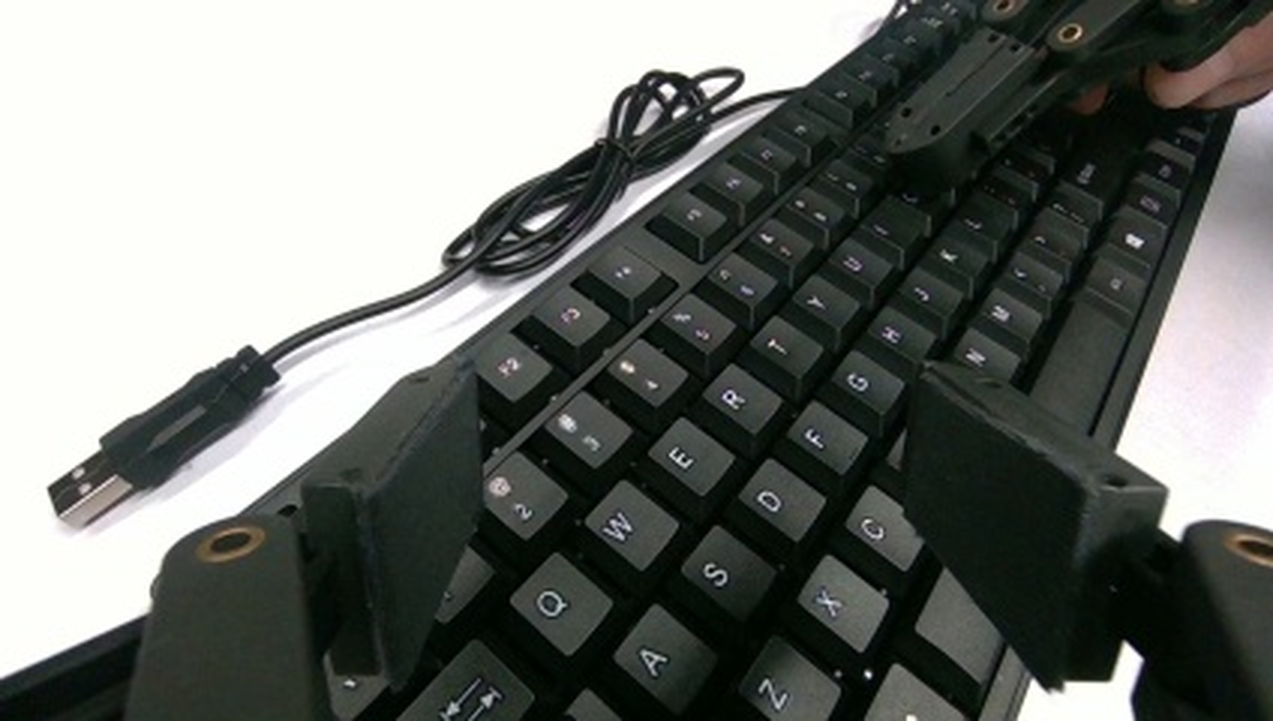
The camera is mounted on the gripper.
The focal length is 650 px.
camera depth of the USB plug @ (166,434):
13.2 cm
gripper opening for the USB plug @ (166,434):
1.3 cm
